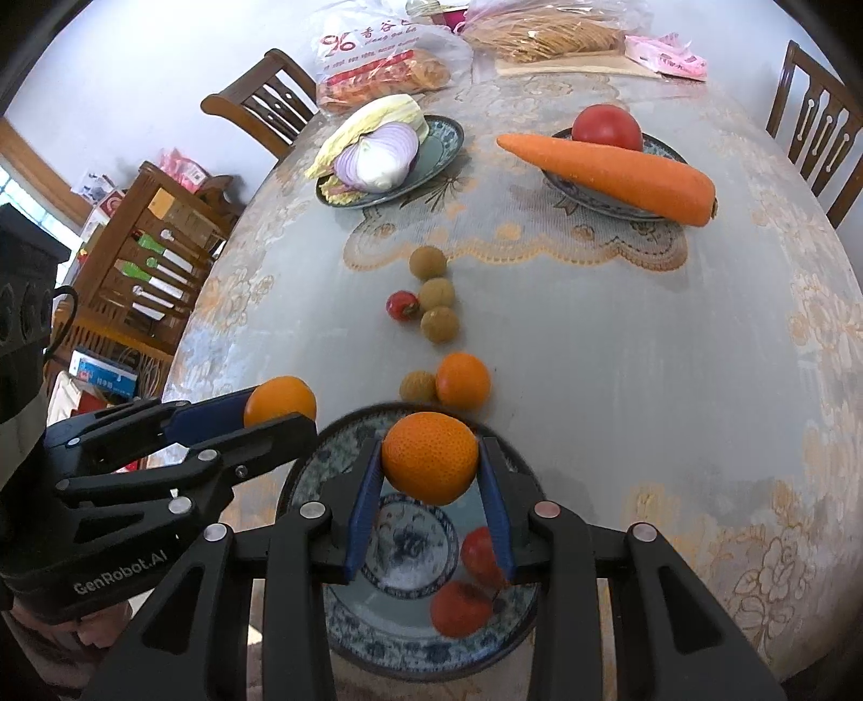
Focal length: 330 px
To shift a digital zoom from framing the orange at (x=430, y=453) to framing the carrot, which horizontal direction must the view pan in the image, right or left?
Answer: right
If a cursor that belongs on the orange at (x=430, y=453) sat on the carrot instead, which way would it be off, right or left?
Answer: right
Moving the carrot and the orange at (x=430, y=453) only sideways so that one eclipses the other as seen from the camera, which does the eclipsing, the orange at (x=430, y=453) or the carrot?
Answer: the orange
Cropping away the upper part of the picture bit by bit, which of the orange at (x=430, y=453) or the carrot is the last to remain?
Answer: the orange
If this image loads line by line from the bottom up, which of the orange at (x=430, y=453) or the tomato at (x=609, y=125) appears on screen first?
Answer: the orange
